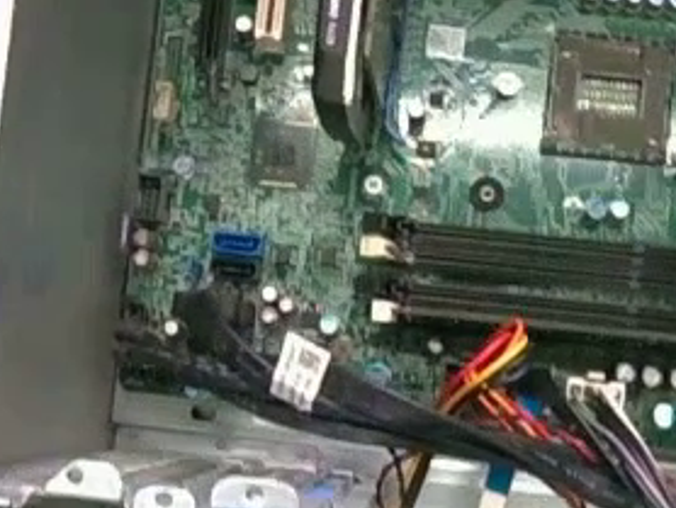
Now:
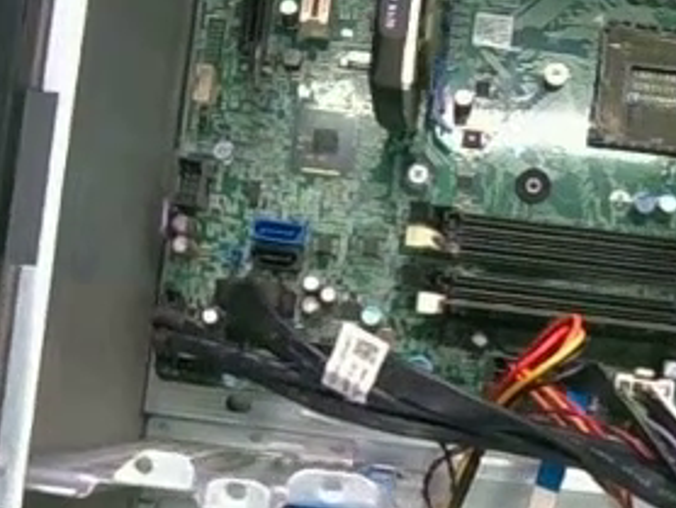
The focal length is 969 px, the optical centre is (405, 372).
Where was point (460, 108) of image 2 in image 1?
[414, 119]
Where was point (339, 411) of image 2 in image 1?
[288, 420]
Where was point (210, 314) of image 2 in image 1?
[171, 326]
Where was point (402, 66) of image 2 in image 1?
[343, 82]
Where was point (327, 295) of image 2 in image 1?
[285, 305]
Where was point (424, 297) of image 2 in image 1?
[377, 306]
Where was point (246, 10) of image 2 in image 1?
[203, 28]
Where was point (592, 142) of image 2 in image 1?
[544, 150]
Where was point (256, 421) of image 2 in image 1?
[221, 429]
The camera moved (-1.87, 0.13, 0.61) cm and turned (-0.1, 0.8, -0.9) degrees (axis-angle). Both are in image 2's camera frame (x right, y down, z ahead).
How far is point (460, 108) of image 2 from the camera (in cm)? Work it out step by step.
Same point in image 1: (414, 119)
Lens distortion: small
With the camera's turn undone = (414, 119) rotated by (0.1, -0.8, 0.9) degrees = (404, 117)
Parallax in x = 404 - 460 = -56 px
Pixels from centre = 404 - 405 = -1 px
Depth = (focal length * move right - pixels from centre * move ahead) / parallax = (969 * (-1.87) - (-1) * 0.61) / (-56) = (-1812.03 - (-0.61)) / (-56) = -1811.42 / (-56) = 32.3 cm
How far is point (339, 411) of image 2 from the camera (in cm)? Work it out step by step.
Same point in image 1: (288, 420)
Lens distortion: small
With the camera's turn undone = (288, 420) rotated by (0.1, -0.8, 0.9) degrees = (274, 416)
Parallax in x = 274 - 339 = -65 px
Pixels from centre = 274 - 405 = -131 px
Depth = (focal length * move right - pixels from centre * move ahead) / parallax = (969 * (-1.87) - (-131) * 0.61) / (-65) = (-1812.03 - (-79.91)) / (-65) = -1732.12 / (-65) = 26.6 cm
